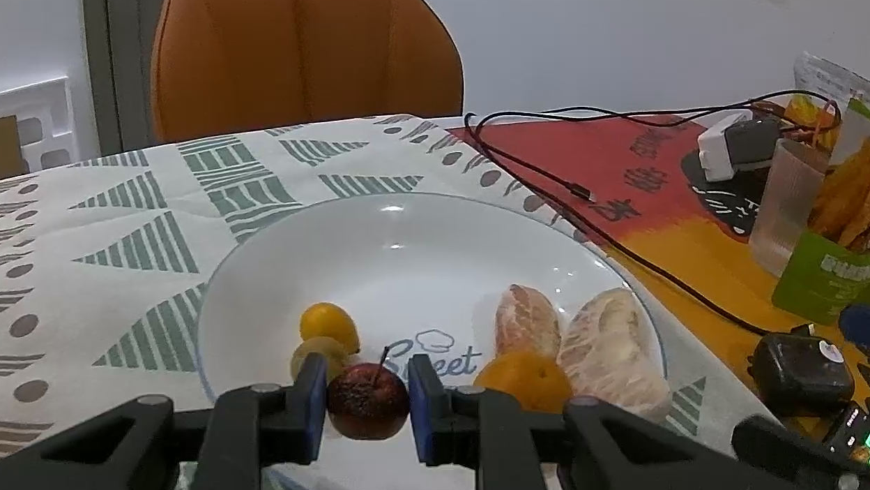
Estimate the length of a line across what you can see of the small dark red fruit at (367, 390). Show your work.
Actual span ≈ 2.1 cm
Edges: (367, 363), (367, 439)
Span in pixels = 439 - 363 = 76 px
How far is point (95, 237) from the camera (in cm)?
30.7
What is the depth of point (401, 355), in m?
0.244
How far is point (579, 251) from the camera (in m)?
0.270
